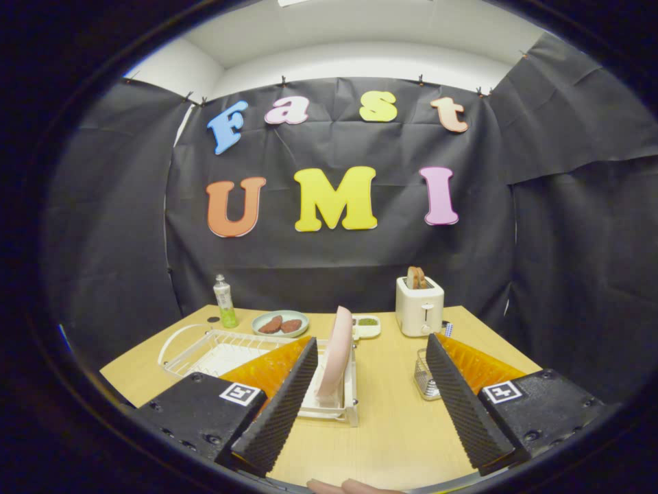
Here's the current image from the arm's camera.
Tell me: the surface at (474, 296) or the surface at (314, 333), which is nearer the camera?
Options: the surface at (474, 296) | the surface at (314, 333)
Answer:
the surface at (314, 333)
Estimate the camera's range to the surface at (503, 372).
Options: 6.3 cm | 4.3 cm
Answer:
6.3 cm
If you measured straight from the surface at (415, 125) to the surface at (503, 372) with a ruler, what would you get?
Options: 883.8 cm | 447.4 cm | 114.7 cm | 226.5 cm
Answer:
114.7 cm
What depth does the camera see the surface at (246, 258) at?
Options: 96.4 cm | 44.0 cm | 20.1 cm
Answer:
96.4 cm
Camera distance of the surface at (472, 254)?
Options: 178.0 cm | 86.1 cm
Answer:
86.1 cm
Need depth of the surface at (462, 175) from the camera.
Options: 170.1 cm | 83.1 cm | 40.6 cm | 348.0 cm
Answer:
83.1 cm
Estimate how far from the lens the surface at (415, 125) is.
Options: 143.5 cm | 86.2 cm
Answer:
86.2 cm
